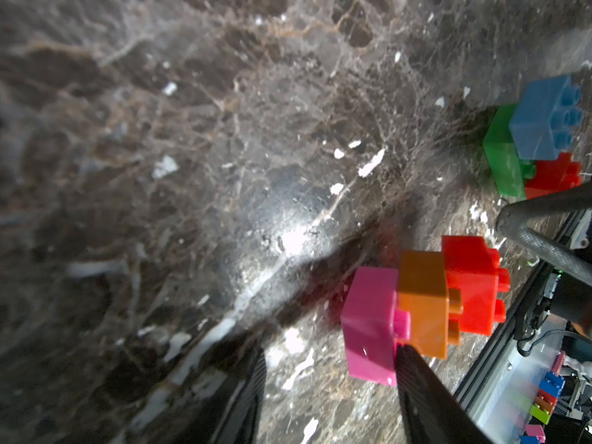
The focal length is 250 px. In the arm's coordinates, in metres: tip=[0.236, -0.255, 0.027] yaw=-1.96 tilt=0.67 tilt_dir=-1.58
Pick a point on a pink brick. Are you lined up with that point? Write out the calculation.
Pink brick: at (368, 326)
Where the gripper would land if lowered straight down: (303, 332)
Offset right in the image ≈ 0.014 m
Offset up in the image ≈ 0.011 m
Image right, in the arm's axes = (cos(yaw), sin(yaw)) = (cos(-1.96), sin(-1.96)) = (-0.379, -0.925)
Image up, in the arm's axes = (-sin(yaw), cos(yaw)) = (0.925, -0.379)
Move = offset right × image right + offset up × image up = 0.014 × (-0.379, -0.925) + 0.011 × (0.925, -0.379) = (0.005, -0.017) m
Target = tip + move = (0.236, -0.255) + (0.005, -0.017) = (0.241, -0.272) m
Distance to move = √(0.005² + (-0.017)²) = 0.018 m
Lined up (within 0.02 m)? 0.018 < 0.02, so yes
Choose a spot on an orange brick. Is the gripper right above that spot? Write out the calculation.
Orange brick: at (424, 299)
Where the gripper would land if lowered straight down: (303, 332)
Offset right in the image ≈ 0.034 m
Offset up in the image ≈ 0.019 m
Image right, in the arm's axes = (cos(yaw), sin(yaw)) = (cos(-1.96), sin(-1.96)) = (-0.379, -0.925)
Image up, in the arm's axes = (-sin(yaw), cos(yaw)) = (0.925, -0.379)
Move = offset right × image right + offset up × image up = 0.034 × (-0.379, -0.925) + 0.019 × (0.925, -0.379) = (0.005, -0.039) m
Target = tip + move = (0.236, -0.255) + (0.005, -0.039) = (0.241, -0.294) m
Distance to move = √(0.005² + (-0.039)²) = 0.039 m
Lined up (within 0.02 m)? 0.039 ≥ 0.02, so no
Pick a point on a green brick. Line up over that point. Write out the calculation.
Green brick: at (503, 153)
Where the gripper would land if lowered straight down: (303, 332)
Offset right in the image ≈ 0.155 m
Offset up in the image ≈ 0.069 m
Image right, in the arm's axes = (cos(yaw), sin(yaw)) = (cos(-1.96), sin(-1.96)) = (-0.379, -0.925)
Image up, in the arm's axes = (-sin(yaw), cos(yaw)) = (0.925, -0.379)
Move = offset right × image right + offset up × image up = 0.155 × (-0.379, -0.925) + 0.069 × (0.925, -0.379) = (0.005, -0.170) m
Target = tip + move = (0.236, -0.255) + (0.005, -0.170) = (0.241, -0.425) m
Distance to move = √(0.005² + (-0.170)²) = 0.170 m
Lined up to begin with (within 0.02 m)? 0.170 ≥ 0.02, so no
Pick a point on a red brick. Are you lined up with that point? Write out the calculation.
Red brick: at (552, 177)
Where the gripper would land if lowered straight down: (303, 332)
Offset right in the image ≈ 0.191 m
Offset up in the image ≈ 0.053 m
Image right, in the arm's axes = (cos(yaw), sin(yaw)) = (cos(-1.96), sin(-1.96)) = (-0.379, -0.925)
Image up, in the arm's axes = (-sin(yaw), cos(yaw)) = (0.925, -0.379)
Move = offset right × image right + offset up × image up = 0.191 × (-0.379, -0.925) + 0.053 × (0.925, -0.379) = (-0.023, -0.197) m
Target = tip + move = (0.236, -0.255) + (-0.023, -0.197) = (0.213, -0.452) m
Distance to move = √((-0.023)² + (-0.197)²) = 0.198 m
Lined up (within 0.02 m)? 0.198 ≥ 0.02, so no
